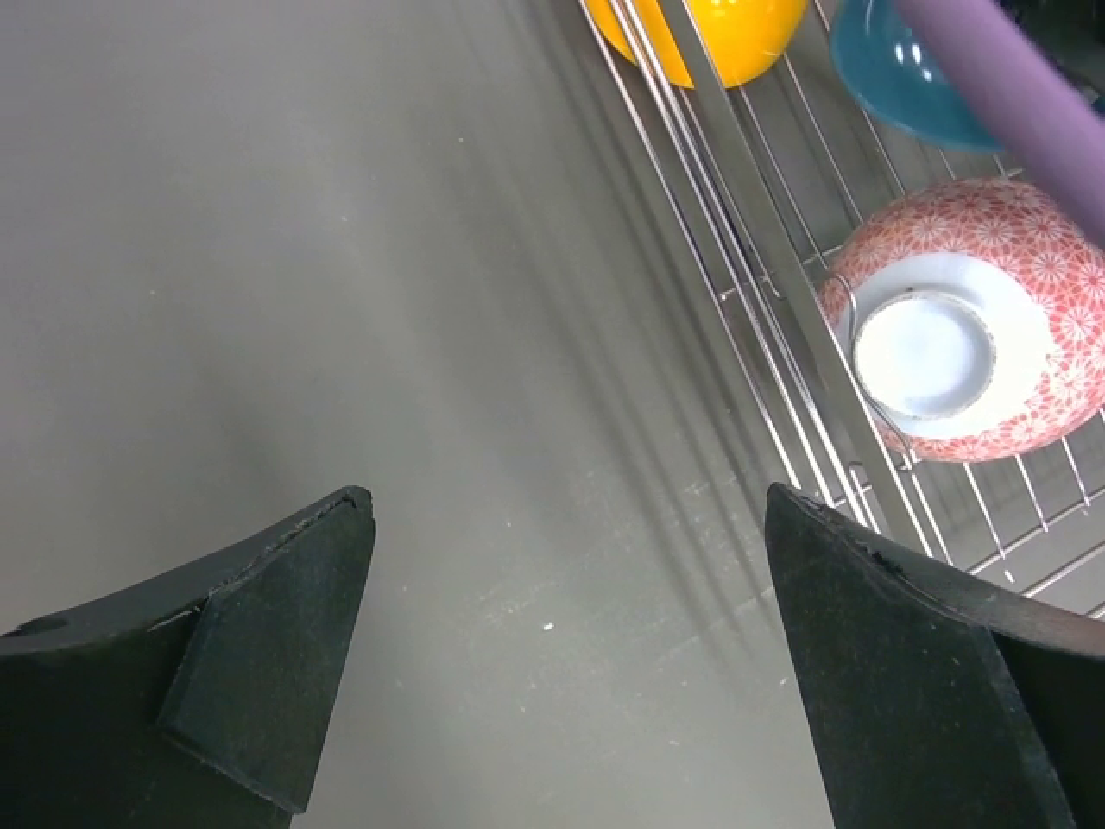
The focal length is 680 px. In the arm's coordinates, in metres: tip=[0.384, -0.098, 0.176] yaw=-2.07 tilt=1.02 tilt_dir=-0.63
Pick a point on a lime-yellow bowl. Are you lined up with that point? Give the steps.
Lime-yellow bowl: pixel (746, 33)
Spot straight below the gripper: (499, 506)
Error right in the picture ≈ 0.096 m
Error up in the picture ≈ 0.195 m
Picture right, in the arm's axes = (cos(yaw), sin(yaw)) = (cos(-2.07), sin(-2.07)) = (-0.479, -0.878)
Picture up, in the arm's axes = (-sin(yaw), cos(yaw)) = (0.878, -0.479)
Move = error right × picture right + error up × picture up = 0.096 × (-0.479, -0.878) + 0.195 × (0.878, -0.479) = (0.125, -0.178) m
New position = tip + move = (0.384, -0.098) + (0.125, -0.178) = (0.509, -0.276) m
Distance to move = √(0.125² + (-0.178)²) = 0.218 m
Lined up (within 0.02 m)? 0.218 ≥ 0.02, so no
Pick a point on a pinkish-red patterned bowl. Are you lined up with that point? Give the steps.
Pinkish-red patterned bowl: pixel (972, 332)
Spot straight below the gripper: (499, 506)
Error right in the picture ≈ 0.150 m
Error up in the picture ≈ 0.057 m
Picture right, in the arm's axes = (cos(yaw), sin(yaw)) = (cos(-2.07), sin(-2.07)) = (-0.479, -0.878)
Picture up, in the arm's axes = (-sin(yaw), cos(yaw)) = (0.878, -0.479)
Move = error right × picture right + error up × picture up = 0.150 × (-0.479, -0.878) + 0.057 × (0.878, -0.479) = (-0.022, -0.159) m
New position = tip + move = (0.384, -0.098) + (-0.022, -0.159) = (0.362, -0.257) m
Distance to move = √((-0.022)² + (-0.159)²) = 0.161 m
Lined up (within 0.02 m)? 0.161 ≥ 0.02, so no
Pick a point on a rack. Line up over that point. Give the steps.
Rack: pixel (812, 168)
Spot straight below the gripper: (499, 506)
Error right in the picture ≈ 0.159 m
Error up in the picture ≈ 0.171 m
Picture right, in the arm's axes = (cos(yaw), sin(yaw)) = (cos(-2.07), sin(-2.07)) = (-0.479, -0.878)
Picture up, in the arm's axes = (-sin(yaw), cos(yaw)) = (0.878, -0.479)
Move = error right × picture right + error up × picture up = 0.159 × (-0.479, -0.878) + 0.171 × (0.878, -0.479) = (0.074, -0.222) m
New position = tip + move = (0.384, -0.098) + (0.074, -0.222) = (0.458, -0.320) m
Distance to move = √(0.074² + (-0.222)²) = 0.234 m
Lined up already (within 0.02 m)? 0.234 ≥ 0.02, so no
